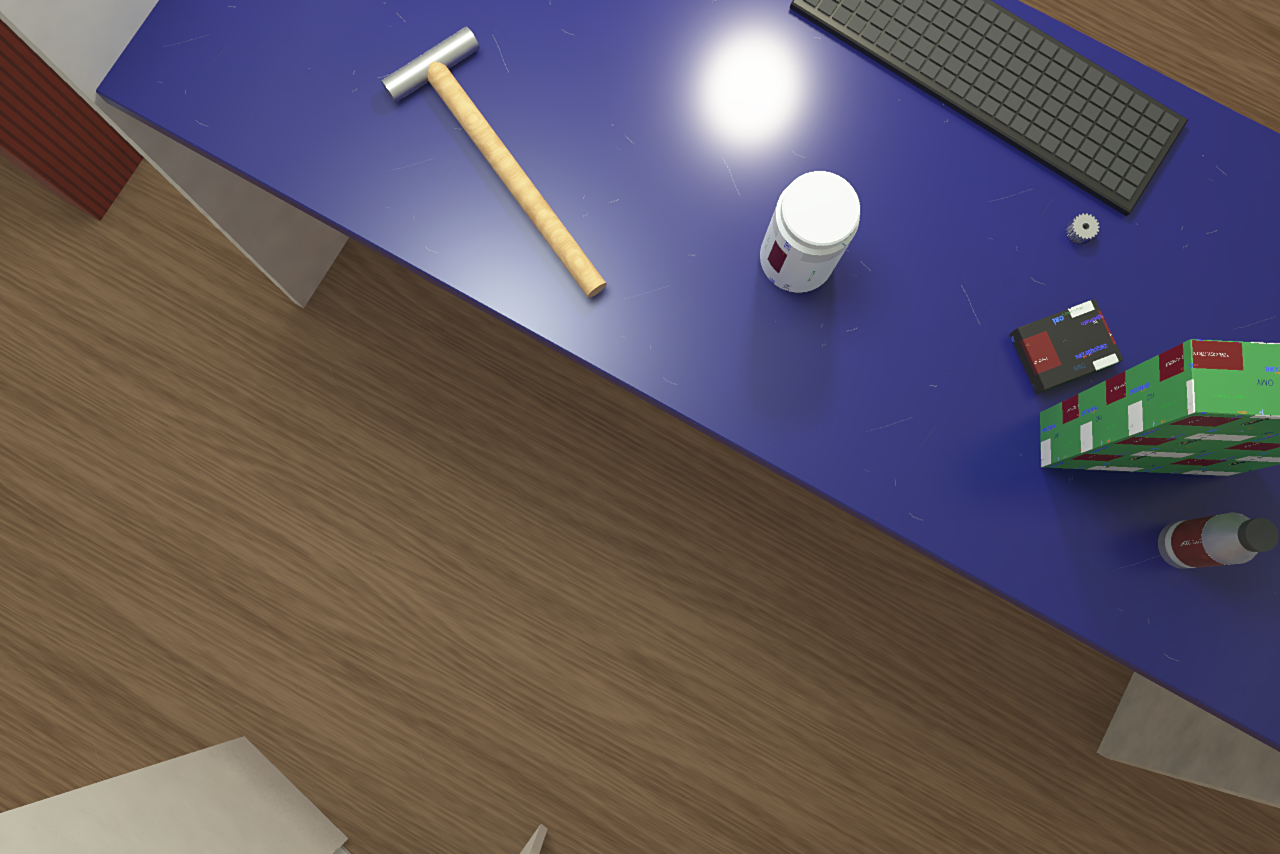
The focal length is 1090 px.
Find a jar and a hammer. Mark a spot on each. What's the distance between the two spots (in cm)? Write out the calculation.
Jar: at (809, 231), depth ≈ 102.0 cm
Hammer: at (492, 147), depth ≈ 115.7 cm
Gap in the image plane ≈ 33.5 cm
Depth gap = 115.7 − 102.0 = 13.7 cm
Distance = √(gap in the image plane² + depth gap²) = √(33.5² + 13.7²) = 36.2 cm
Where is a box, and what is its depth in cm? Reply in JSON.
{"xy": [1174, 414], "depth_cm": 86.1}
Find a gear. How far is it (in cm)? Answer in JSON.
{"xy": [1082, 229], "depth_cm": 116.0}
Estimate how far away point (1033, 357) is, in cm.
112.7
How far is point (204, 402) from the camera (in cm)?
195.5
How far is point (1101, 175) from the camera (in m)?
1.17
